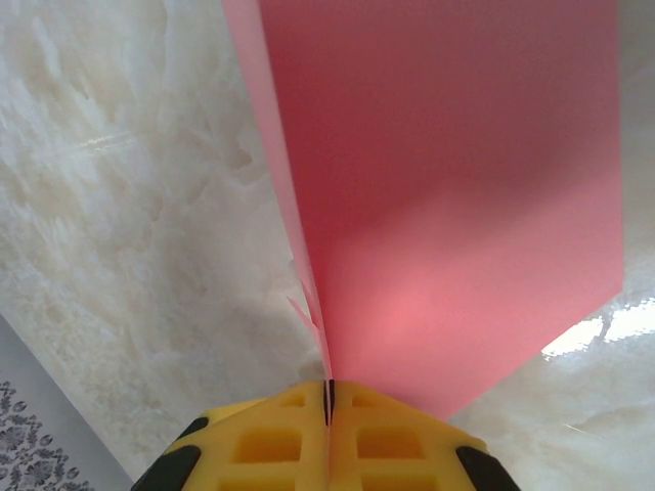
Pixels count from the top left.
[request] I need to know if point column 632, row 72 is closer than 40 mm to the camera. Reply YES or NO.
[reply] NO
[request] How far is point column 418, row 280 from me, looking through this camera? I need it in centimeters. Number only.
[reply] 12.2
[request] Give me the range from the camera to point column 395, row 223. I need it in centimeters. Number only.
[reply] 11.7
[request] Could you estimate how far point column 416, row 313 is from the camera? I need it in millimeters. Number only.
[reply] 127
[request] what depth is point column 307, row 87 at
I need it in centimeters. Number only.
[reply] 11.4
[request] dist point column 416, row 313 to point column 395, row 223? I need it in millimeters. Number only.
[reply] 31
